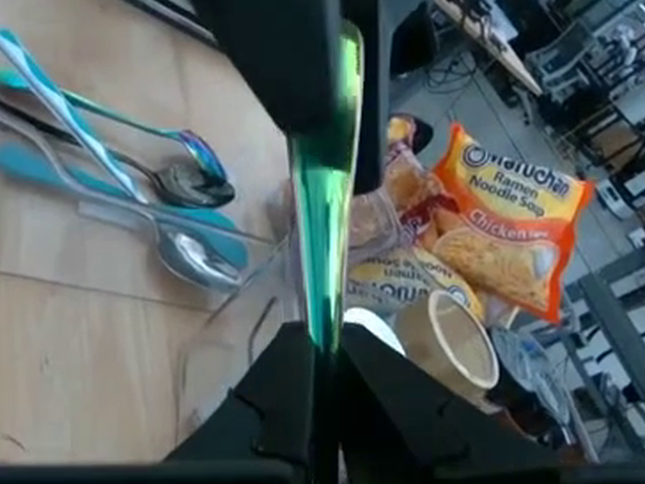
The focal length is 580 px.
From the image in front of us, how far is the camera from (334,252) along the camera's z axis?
3.81 inches

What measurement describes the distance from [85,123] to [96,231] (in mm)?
85

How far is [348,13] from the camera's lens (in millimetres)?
151

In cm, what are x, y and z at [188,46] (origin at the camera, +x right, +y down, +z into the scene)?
(-12.3, -17.8, 51.4)

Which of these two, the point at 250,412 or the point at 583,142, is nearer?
the point at 250,412

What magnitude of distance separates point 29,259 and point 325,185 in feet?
0.773

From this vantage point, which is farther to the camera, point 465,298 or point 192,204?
point 465,298

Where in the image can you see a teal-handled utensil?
[319,192]

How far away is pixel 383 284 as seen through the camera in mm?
423

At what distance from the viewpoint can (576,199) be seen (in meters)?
0.492

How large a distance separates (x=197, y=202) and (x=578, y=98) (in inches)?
215.08

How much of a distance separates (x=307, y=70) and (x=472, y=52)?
3028 millimetres

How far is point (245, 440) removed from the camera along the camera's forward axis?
6.2 cm

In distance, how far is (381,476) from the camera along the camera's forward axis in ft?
0.235

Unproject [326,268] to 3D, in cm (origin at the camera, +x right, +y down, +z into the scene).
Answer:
(0.0, 0.4, 9.6)

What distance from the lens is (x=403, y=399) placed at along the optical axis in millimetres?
74

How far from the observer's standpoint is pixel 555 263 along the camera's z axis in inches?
19.23

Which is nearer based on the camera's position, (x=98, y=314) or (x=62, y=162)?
(x=98, y=314)
